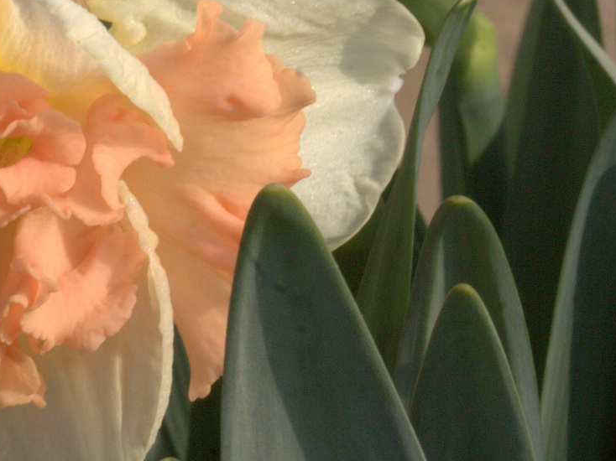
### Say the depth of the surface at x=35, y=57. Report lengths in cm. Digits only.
18.8

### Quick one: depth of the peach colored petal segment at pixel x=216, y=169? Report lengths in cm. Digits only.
19.6

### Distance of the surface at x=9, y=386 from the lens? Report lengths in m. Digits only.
0.186

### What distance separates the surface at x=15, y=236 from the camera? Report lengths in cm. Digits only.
18.8

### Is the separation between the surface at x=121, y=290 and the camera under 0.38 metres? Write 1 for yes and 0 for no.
1

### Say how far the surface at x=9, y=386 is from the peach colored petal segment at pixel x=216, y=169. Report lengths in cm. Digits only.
3.5

